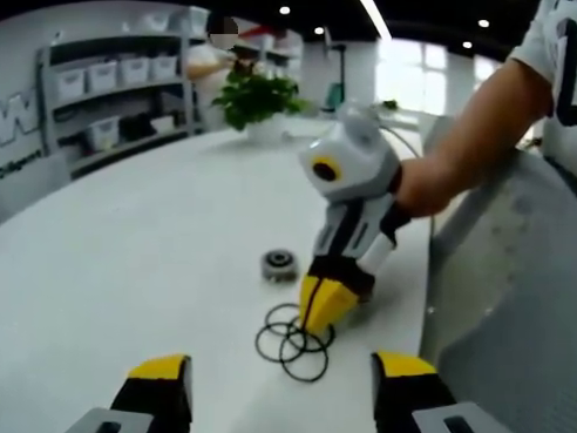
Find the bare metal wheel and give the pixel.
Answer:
(279, 264)
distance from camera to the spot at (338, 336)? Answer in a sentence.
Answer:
That's 202 millimetres.
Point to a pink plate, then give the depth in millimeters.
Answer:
I can't answer that: there isn't a pink plate in the photo.
